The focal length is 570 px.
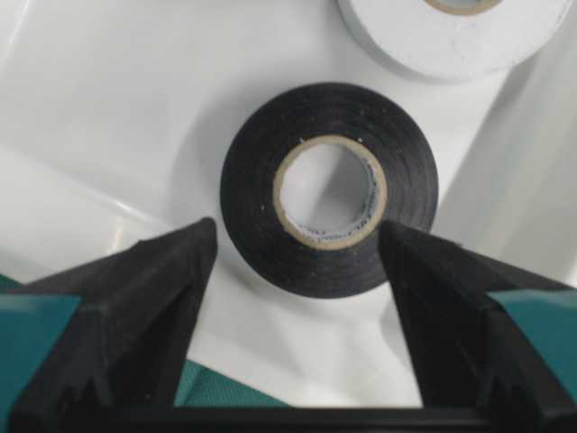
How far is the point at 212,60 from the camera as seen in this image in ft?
0.646

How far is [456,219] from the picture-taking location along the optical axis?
0.682 feet

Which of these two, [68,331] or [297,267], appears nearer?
[68,331]

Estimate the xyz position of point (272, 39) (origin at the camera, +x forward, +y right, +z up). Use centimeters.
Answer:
(19.7, -0.2, 5.9)

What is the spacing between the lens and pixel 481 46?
0.186 metres

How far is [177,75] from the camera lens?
197mm

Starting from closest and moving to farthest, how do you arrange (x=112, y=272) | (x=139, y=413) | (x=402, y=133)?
(x=139, y=413) → (x=112, y=272) → (x=402, y=133)

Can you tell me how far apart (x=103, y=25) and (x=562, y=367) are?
6.90 inches

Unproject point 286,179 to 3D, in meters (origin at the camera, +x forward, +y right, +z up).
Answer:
(0.203, 0.003, 0.012)

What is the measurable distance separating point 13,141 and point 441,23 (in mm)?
149

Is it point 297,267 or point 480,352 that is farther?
point 297,267

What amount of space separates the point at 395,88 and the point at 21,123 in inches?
5.13

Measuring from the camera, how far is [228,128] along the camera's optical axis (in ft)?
0.657

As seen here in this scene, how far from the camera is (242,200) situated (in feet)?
0.614

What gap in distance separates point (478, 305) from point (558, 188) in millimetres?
115

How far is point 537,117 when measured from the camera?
0.198 metres

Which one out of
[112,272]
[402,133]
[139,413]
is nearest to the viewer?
[139,413]

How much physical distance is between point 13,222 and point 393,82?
0.140m

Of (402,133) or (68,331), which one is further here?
(402,133)

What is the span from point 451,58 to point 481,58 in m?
0.010

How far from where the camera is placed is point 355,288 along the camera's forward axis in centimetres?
19.6

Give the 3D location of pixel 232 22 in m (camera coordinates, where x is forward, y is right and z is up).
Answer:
(0.196, -0.016, 0.065)

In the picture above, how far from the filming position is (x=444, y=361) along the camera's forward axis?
0.122m
